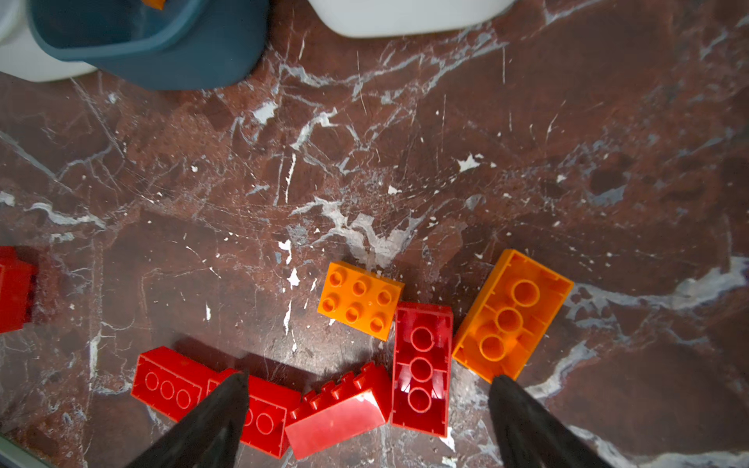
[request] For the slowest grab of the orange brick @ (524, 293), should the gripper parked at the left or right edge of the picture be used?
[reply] left
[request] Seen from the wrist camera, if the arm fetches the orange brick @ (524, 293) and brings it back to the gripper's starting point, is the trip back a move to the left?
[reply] yes
